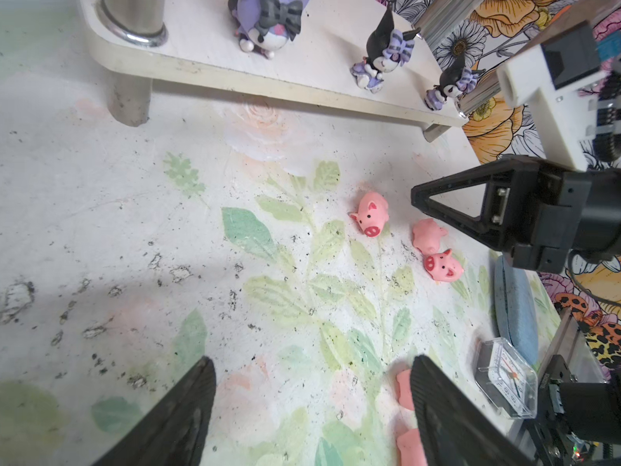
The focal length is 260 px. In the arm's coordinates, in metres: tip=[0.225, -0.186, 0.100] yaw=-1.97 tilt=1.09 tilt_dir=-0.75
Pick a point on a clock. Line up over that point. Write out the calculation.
Clock: pixel (507, 379)
Spot straight below the gripper: (231, 381)
Offset right in the image ≈ 0.307 m
Offset up in the image ≈ 0.000 m
Image right, in the arm's axes = (cos(yaw), sin(yaw)) = (cos(-1.97), sin(-1.97)) = (-0.389, -0.921)
Image up, in the arm's axes = (-sin(yaw), cos(yaw)) = (0.921, -0.389)
Move = offset right × image right + offset up × image up = 0.307 × (-0.389, -0.921) + 0.000 × (0.921, -0.389) = (-0.119, -0.283) m
Goal = tip + move = (0.225, -0.186) + (-0.119, -0.283) = (0.106, -0.469) m
Distance to move = √((-0.119)² + (-0.283)²) = 0.307 m
Lined up to begin with (within 0.02 m)? 0.307 ≥ 0.02, so no
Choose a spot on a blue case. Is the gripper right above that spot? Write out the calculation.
Blue case: pixel (516, 306)
Spot straight below the gripper: (231, 381)
Offset right in the image ≈ 0.371 m
Offset up in the image ≈ 0.080 m
Image right, in the arm's axes = (cos(yaw), sin(yaw)) = (cos(-1.97), sin(-1.97)) = (-0.389, -0.921)
Image up, in the arm's axes = (-sin(yaw), cos(yaw)) = (0.921, -0.389)
Move = offset right × image right + offset up × image up = 0.371 × (-0.389, -0.921) + 0.080 × (0.921, -0.389) = (-0.071, -0.373) m
Goal = tip + move = (0.225, -0.186) + (-0.071, -0.373) = (0.154, -0.559) m
Distance to move = √((-0.071)² + (-0.373)²) = 0.380 m
Lined up (within 0.02 m)? 0.380 ≥ 0.02, so no
